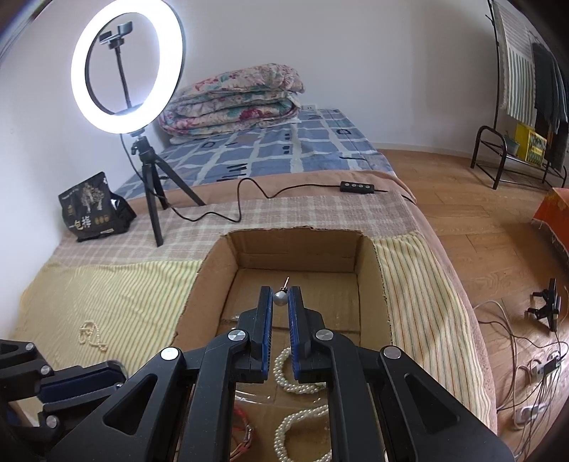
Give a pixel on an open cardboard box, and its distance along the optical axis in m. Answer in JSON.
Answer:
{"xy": [368, 269], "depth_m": 0.211}

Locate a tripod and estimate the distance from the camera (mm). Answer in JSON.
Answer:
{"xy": [149, 170], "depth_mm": 335}

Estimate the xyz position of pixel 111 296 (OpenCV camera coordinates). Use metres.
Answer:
(-0.279, 0.099, 0.273)

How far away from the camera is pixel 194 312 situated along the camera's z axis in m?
0.191

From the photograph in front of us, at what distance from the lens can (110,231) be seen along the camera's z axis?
0.407 m

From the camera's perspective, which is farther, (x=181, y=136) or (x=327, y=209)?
(x=181, y=136)

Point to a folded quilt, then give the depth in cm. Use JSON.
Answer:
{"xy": [231, 99], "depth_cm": 87.6}

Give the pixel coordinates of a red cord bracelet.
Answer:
[248,434]

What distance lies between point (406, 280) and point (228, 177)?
49.5 cm

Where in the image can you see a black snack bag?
(90, 210)

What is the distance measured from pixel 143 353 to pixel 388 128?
1.732 meters

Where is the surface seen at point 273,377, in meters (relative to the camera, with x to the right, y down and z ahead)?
(-0.006, 0.133, 0.177)

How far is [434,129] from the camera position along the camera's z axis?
4.008 ft

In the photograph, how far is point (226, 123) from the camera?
95.7 cm

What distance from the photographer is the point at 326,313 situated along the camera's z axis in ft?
0.720

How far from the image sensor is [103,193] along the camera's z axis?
0.367 m

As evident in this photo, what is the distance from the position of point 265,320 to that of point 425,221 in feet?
1.221

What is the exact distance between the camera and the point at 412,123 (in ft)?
4.072

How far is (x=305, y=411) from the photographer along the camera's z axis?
13.5cm

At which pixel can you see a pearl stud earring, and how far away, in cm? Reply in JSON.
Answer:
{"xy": [280, 297], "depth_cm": 12.7}

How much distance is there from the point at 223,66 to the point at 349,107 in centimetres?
91.0

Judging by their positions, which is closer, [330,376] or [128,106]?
[330,376]

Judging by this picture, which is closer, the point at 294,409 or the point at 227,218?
the point at 294,409
